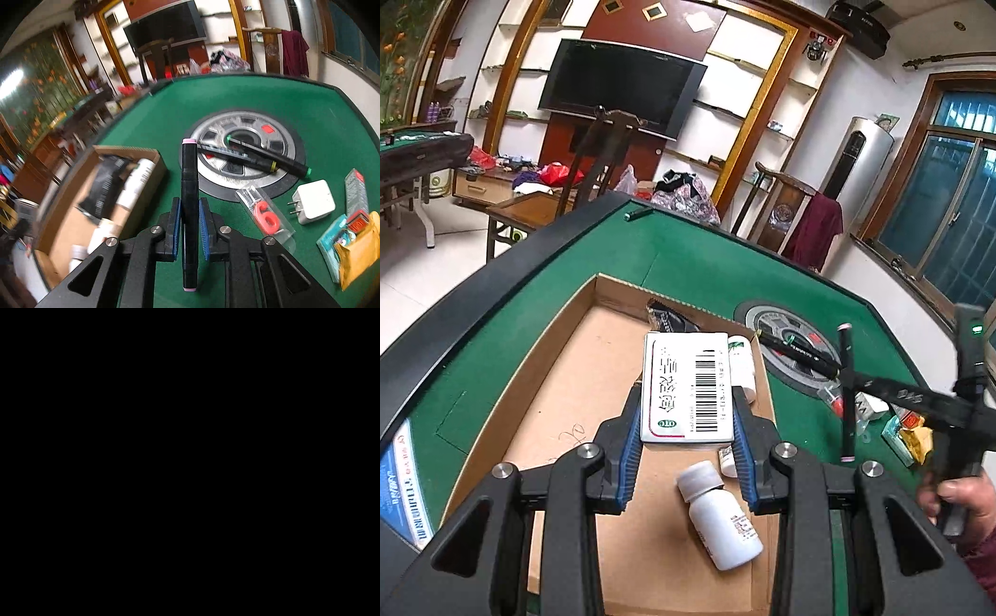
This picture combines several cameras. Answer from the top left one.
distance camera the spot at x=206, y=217 The camera is separated from the spot at x=206, y=217 by 3.5 inches.
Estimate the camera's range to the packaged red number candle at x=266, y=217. The camera sees the packaged red number candle at x=266, y=217 at a depth of 5.6 inches.
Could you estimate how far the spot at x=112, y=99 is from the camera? The spot at x=112, y=99 appears at a camera distance of 62.9 inches.
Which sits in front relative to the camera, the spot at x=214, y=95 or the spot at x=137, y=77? Looking at the spot at x=214, y=95 and the spot at x=137, y=77, the camera sits closer to the spot at x=214, y=95.
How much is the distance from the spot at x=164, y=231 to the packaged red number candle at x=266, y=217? The vector from the spot at x=164, y=231 to the packaged red number candle at x=266, y=217 has a length of 4.9 inches.
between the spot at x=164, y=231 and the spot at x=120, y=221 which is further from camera Between the spot at x=164, y=231 and the spot at x=120, y=221, the one lying at greater depth is the spot at x=120, y=221.
